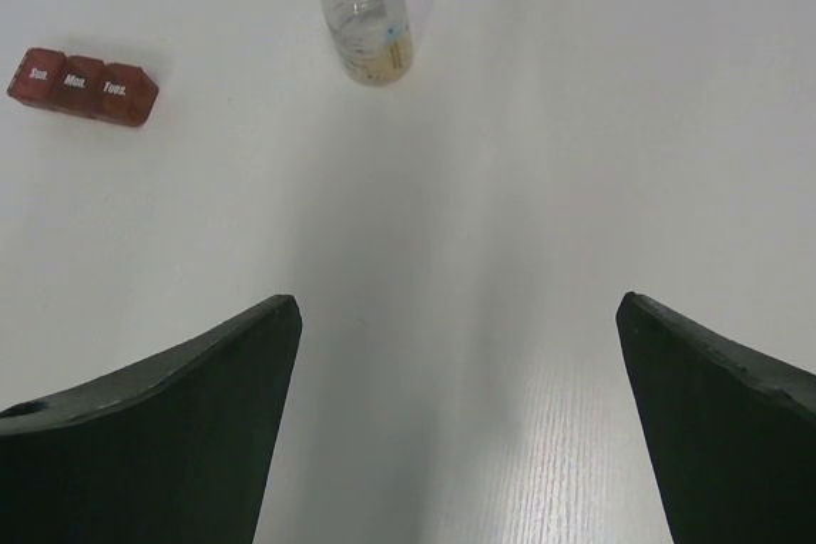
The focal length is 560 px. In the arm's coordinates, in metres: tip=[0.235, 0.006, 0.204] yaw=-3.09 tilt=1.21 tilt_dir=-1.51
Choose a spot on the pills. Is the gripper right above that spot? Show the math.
Pills: at (378, 64)
Going straight down, the gripper lands at: (465, 372)
Error right in the image ≈ -0.056 m
Error up in the image ≈ 0.192 m
Image right, in the arm's axes = (cos(yaw), sin(yaw)) = (cos(-3.09), sin(-3.09)) = (-0.999, -0.052)
Image up, in the arm's axes = (-sin(yaw), cos(yaw)) = (0.052, -0.999)
Move = error right × image right + error up × image up = -0.056 × (-0.999, -0.052) + 0.192 × (0.052, -0.999) = (0.066, -0.189) m
New position = tip + move = (0.235, 0.006) + (0.066, -0.189) = (0.301, -0.183) m
Distance to move = √(0.066² + (-0.189)²) = 0.200 m
Lined up (within 0.02 m)? 0.200 ≥ 0.02, so no
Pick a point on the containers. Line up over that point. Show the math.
Containers: at (81, 86)
Going straight down, the gripper lands at: (465, 372)
Error right in the image ≈ -0.252 m
Error up in the image ≈ 0.182 m
Image right, in the arm's axes = (cos(yaw), sin(yaw)) = (cos(-3.09), sin(-3.09)) = (-0.999, -0.052)
Image up, in the arm's axes = (-sin(yaw), cos(yaw)) = (0.052, -0.999)
Move = error right × image right + error up × image up = -0.252 × (-0.999, -0.052) + 0.182 × (0.052, -0.999) = (0.261, -0.169) m
New position = tip + move = (0.235, 0.006) + (0.261, -0.169) = (0.496, -0.163) m
Distance to move = √(0.261² + (-0.169)²) = 0.311 m
Lined up to begin with (within 0.02 m)? 0.311 ≥ 0.02, so no
